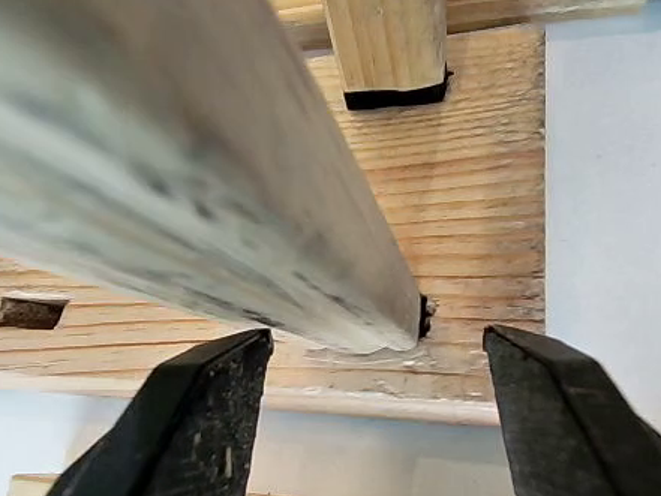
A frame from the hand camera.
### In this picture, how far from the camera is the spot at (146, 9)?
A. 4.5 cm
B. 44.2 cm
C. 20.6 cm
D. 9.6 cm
A

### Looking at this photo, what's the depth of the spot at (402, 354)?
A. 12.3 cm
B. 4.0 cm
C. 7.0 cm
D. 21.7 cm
A

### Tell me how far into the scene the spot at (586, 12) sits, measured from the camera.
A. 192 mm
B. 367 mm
A

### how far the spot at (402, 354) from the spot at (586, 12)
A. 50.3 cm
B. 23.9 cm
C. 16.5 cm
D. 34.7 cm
C

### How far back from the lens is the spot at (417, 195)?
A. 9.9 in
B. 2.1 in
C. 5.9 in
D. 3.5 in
C

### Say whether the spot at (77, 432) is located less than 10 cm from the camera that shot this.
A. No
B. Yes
A

